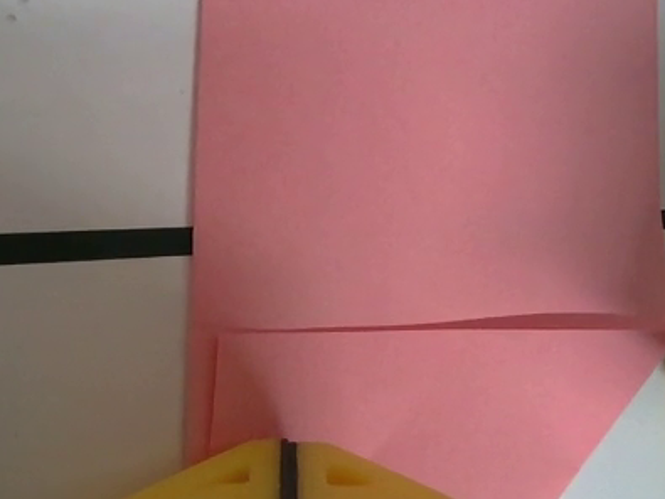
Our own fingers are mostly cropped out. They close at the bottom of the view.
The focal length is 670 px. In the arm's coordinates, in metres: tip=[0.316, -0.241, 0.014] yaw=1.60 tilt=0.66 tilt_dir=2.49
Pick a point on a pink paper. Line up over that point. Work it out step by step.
Pink paper: at (487, 415)
Spot straight below the gripper: (272, 464)
Error right in the picture ≈ 0.039 m
Error up in the picture ≈ 0.003 m
Picture right, in the arm's axes = (cos(yaw), sin(yaw)) = (cos(1.60), sin(1.60)) = (-0.029, 1.000)
Picture up, in the arm's axes = (-sin(yaw), cos(yaw)) = (-1.000, -0.029)
Move = error right × picture right + error up × picture up = 0.039 × (-0.029, 1.000) + 0.003 × (-1.000, -0.029) = (-0.004, 0.039) m
Goal = tip + move = (0.316, -0.241) + (-0.004, 0.039) = (0.312, -0.202) m
Length of the move = √((-0.004)² + 0.039²) = 0.039 m
Lined up before moving (within 0.02 m)? 0.039 ≥ 0.02, so no
